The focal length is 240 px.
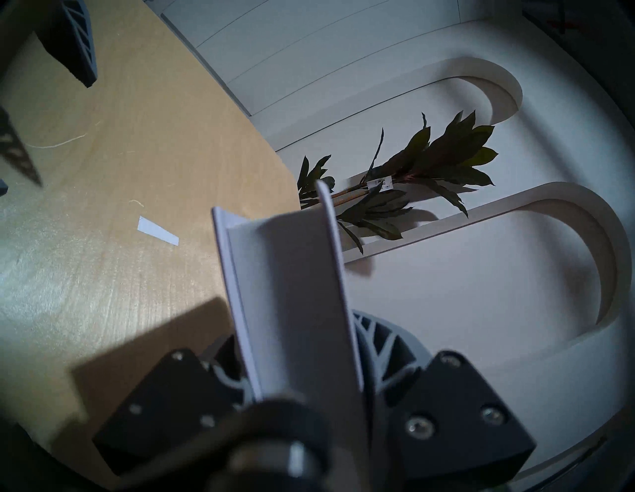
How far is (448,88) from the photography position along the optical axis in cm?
175.7

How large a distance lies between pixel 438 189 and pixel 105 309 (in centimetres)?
128.3

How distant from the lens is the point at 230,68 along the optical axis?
1.98 m

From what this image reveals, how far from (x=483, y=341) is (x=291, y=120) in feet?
7.13

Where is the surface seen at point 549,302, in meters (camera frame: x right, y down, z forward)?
(1.225, 0.296, 1.044)

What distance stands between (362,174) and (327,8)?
1478mm

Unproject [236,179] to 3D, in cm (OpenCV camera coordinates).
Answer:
(-12.6, -10.6, 38.2)

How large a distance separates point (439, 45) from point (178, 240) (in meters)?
2.57

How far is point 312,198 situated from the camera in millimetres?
1359

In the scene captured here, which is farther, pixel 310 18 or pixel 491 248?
pixel 310 18

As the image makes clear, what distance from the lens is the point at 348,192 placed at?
1333 mm

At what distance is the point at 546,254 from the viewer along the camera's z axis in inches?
44.20

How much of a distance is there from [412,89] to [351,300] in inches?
71.81

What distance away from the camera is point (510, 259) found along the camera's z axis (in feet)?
3.95

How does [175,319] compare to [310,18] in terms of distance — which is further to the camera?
[310,18]

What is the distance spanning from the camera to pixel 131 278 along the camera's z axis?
0.18 metres

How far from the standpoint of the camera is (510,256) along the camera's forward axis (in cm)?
120.8

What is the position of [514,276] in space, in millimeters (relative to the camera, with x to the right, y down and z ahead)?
(1078, 167, 1168)

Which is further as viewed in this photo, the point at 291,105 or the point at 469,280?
the point at 291,105

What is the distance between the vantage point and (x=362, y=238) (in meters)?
1.40

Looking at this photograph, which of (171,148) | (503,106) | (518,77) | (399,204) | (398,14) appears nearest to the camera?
(171,148)

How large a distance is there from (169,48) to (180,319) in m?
0.40

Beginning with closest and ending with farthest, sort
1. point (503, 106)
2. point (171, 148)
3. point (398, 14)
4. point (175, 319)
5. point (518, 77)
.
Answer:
point (175, 319), point (171, 148), point (518, 77), point (503, 106), point (398, 14)
